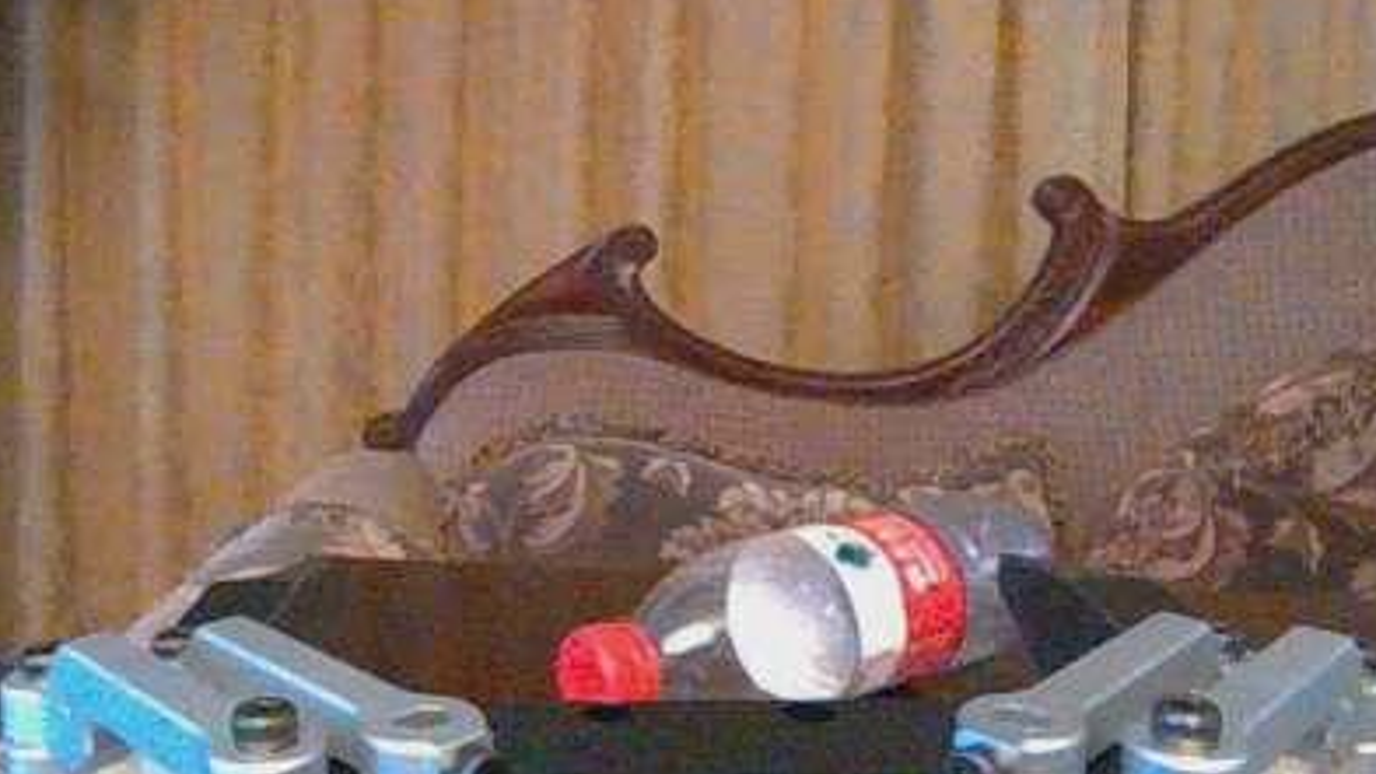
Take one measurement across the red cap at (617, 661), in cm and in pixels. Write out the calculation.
Physical size ≈ 3.2 cm
Edges: (558, 661), (659, 661)
Size in the image = 659 − 558 = 101 px
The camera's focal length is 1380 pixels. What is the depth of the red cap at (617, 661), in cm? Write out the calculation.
Depth = focal length × physical size ÷ size in the image = 1380 × 3.2 ÷ 101 = 43.7 cm
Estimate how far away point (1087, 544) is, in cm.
156.5
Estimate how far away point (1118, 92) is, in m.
2.257
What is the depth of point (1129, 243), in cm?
178.4
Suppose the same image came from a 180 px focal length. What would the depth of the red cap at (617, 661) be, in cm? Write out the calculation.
Depth = focal length × physical size ÷ size in the image = 180 × 3.2 ÷ 101 = 5.7 cm
